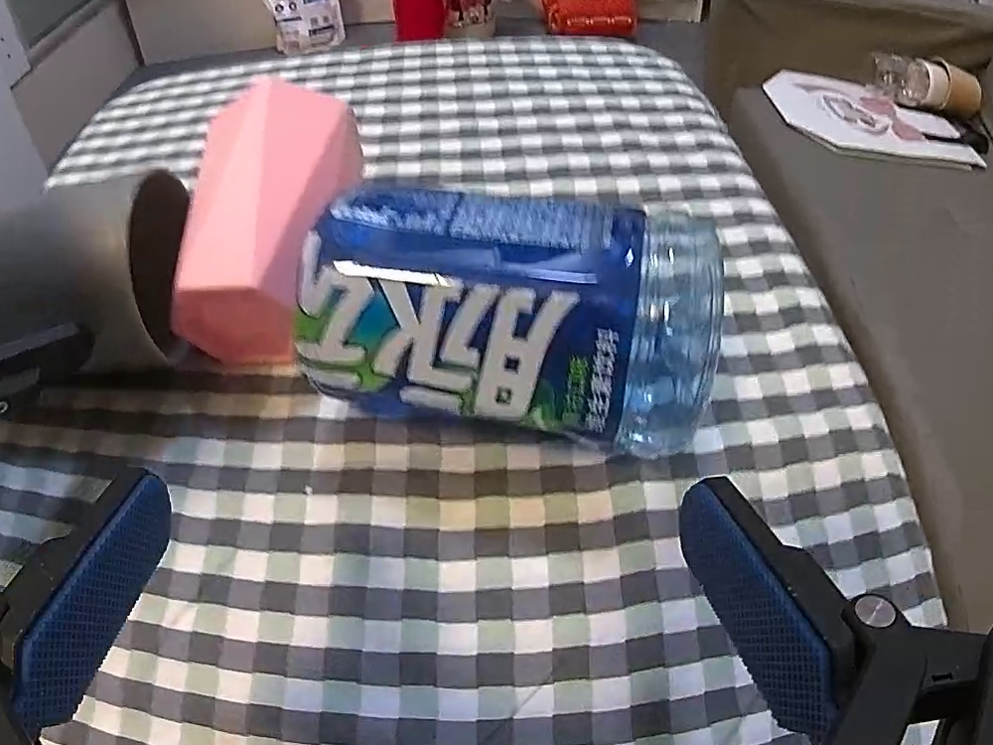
Is a small leftward camera yaw a good way to centre the pink faceted container at <282, 149>?
yes
If the pink faceted container at <282, 149> were shoved to the left across the picture, would it head toward the edge or the middle?
the edge
